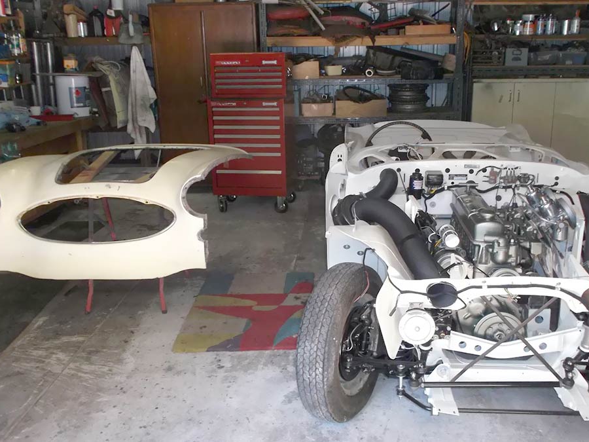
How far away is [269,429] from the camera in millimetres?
2351

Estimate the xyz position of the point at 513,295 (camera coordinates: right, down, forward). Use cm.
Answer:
(82, 28, 224)

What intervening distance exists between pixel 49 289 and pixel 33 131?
1430mm

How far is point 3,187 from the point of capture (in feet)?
10.5

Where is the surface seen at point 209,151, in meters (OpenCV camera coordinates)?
(-0.50, -0.41, 3.58)

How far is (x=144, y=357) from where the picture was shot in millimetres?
2941

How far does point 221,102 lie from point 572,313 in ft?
12.1

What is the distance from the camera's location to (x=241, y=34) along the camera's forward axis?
588 centimetres

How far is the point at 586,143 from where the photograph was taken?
18.9 feet

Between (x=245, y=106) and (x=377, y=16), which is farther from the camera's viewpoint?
(x=377, y=16)

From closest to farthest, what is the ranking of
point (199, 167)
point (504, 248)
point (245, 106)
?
point (504, 248) → point (199, 167) → point (245, 106)

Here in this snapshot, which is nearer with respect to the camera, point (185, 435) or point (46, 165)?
point (185, 435)

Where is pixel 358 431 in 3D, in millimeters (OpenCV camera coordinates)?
(244, 805, 2313)

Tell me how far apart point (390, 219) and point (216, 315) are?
137cm

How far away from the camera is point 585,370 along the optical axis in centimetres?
215

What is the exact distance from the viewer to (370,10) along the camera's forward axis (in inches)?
253

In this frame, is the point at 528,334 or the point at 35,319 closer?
the point at 528,334

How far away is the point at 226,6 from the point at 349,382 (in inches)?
175

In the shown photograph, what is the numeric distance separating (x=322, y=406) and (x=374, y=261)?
104 cm

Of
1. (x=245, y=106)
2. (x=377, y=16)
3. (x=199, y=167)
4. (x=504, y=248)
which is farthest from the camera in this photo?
(x=377, y=16)

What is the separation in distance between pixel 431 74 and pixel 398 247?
12.8ft

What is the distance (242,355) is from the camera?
9.55ft

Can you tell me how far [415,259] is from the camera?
2.17 meters
